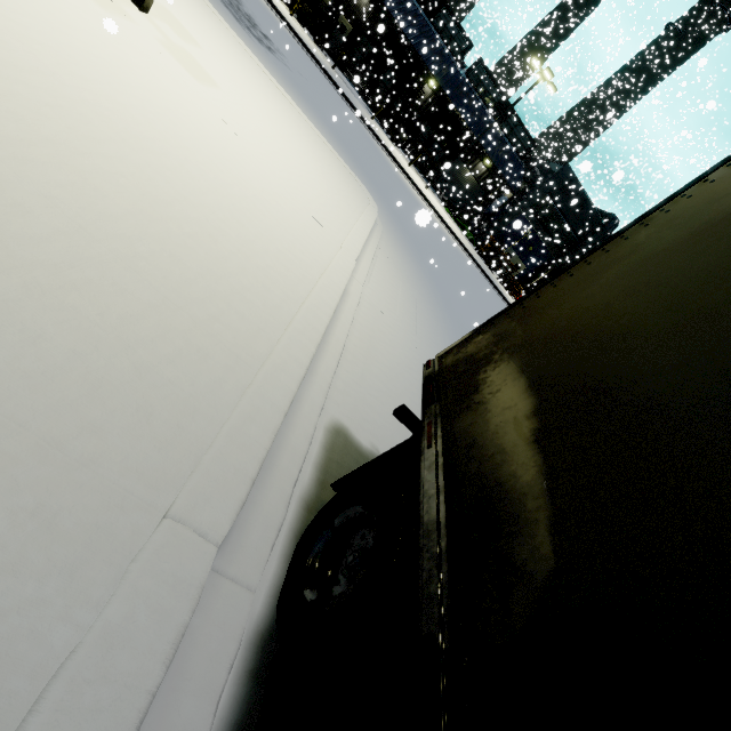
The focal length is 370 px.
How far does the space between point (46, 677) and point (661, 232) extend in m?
3.46

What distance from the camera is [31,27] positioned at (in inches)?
124

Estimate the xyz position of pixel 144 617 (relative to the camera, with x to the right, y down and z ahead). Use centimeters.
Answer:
(-91, 104, 150)

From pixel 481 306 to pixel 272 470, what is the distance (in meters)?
15.6

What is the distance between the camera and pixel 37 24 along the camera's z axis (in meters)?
3.23

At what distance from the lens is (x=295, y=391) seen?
302cm

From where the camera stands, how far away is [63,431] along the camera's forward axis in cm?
169

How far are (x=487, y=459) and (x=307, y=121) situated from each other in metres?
10.3

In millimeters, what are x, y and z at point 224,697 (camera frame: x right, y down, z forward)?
(-693, 1629, 1795)

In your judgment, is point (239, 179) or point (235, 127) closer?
point (239, 179)

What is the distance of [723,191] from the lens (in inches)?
78.2

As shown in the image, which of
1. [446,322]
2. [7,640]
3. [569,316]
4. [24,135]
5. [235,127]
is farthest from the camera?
[446,322]

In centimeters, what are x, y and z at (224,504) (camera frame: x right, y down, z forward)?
(-78, 77, 202)

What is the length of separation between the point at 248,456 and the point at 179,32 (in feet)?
24.1

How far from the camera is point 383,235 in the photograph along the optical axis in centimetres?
989

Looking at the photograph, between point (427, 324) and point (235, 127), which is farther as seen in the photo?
point (427, 324)

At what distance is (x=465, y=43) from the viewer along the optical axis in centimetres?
3709

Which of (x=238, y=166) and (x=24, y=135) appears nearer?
(x=24, y=135)

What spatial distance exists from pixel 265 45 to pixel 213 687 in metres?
16.9

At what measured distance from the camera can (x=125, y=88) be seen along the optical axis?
3.73 metres

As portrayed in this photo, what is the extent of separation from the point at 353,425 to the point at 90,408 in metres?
2.45

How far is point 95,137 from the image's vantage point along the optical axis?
297 centimetres

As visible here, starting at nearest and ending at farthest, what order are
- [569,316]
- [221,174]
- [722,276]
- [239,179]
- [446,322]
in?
1. [722,276]
2. [569,316]
3. [221,174]
4. [239,179]
5. [446,322]
